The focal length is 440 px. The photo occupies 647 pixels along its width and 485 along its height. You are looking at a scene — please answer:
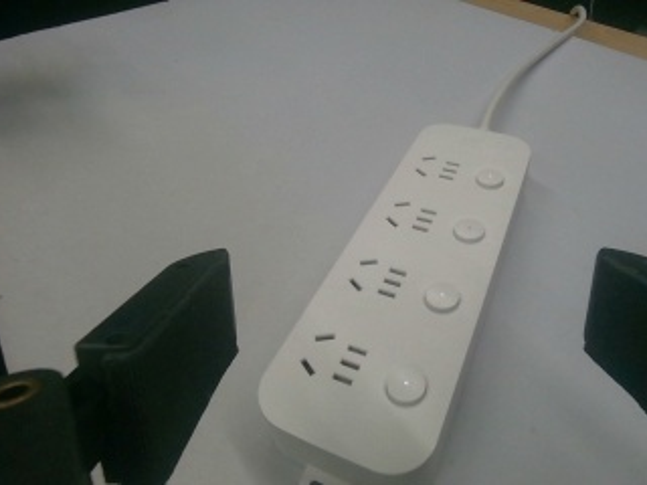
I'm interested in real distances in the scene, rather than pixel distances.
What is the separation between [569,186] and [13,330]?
319 millimetres

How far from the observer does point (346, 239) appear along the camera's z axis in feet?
0.827

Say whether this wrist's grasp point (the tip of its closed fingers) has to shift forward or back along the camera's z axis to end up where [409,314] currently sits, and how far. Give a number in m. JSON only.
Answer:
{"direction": "forward", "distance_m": 0.064}

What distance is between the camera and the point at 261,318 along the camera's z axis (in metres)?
0.221

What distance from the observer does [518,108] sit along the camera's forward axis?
329 mm

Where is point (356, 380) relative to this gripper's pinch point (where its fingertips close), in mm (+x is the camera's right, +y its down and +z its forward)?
(-7, 44, 47)

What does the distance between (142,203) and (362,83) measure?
0.679ft

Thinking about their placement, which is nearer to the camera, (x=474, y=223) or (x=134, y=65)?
(x=474, y=223)

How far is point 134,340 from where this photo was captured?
0.217ft

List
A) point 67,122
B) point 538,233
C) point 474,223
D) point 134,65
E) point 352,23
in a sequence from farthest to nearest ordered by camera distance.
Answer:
point 352,23, point 134,65, point 67,122, point 538,233, point 474,223

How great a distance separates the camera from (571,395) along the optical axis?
0.574 feet

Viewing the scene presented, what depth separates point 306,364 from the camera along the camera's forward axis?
166 mm

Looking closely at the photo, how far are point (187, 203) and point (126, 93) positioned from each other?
0.594 feet

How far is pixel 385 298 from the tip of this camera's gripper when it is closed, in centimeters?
7.3

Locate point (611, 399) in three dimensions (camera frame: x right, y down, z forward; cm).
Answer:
(12.0, 6.5, 17.2)

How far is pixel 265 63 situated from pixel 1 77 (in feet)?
0.838

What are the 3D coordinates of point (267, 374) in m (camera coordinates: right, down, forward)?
(-0.020, 0.049, 0.165)

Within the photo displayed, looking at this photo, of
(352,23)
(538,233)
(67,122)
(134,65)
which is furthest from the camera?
(352,23)

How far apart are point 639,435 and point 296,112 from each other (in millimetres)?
303

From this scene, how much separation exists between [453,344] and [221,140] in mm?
244

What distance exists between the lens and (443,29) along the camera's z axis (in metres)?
0.448

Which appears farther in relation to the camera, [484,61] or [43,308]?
[484,61]

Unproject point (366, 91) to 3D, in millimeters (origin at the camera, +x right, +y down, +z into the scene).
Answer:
(37, -127, 368)

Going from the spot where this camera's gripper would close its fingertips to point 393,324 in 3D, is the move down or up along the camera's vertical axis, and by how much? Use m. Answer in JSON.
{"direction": "down", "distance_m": 0.026}

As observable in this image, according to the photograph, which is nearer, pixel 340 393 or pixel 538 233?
pixel 340 393

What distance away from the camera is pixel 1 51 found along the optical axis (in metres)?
0.496

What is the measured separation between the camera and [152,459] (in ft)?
0.221
